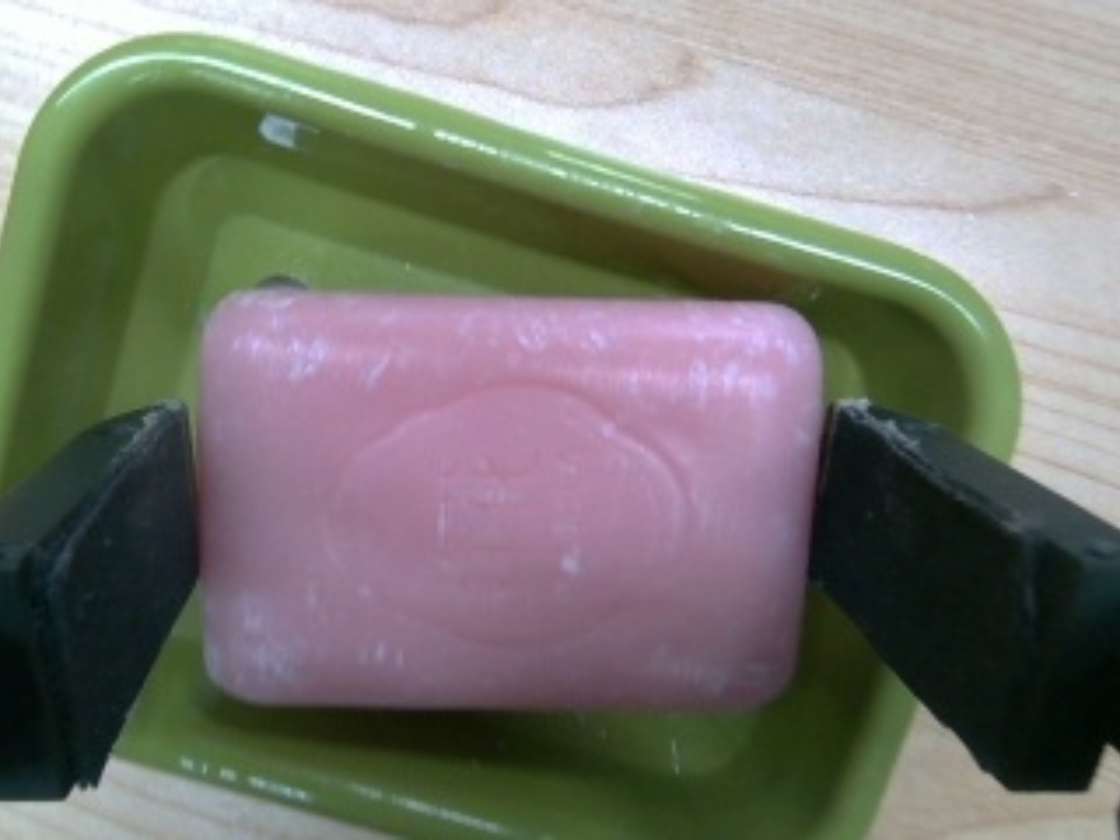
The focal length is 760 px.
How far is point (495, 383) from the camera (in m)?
0.074
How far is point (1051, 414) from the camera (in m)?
0.129
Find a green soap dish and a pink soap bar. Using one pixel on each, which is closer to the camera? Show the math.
Green soap dish: at (229, 166), depth ≈ 11.1 cm
Pink soap bar: at (509, 470), depth ≈ 7.6 cm
Comparison: 7.6 < 11.1
Closer to the camera: pink soap bar
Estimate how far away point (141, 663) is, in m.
0.074
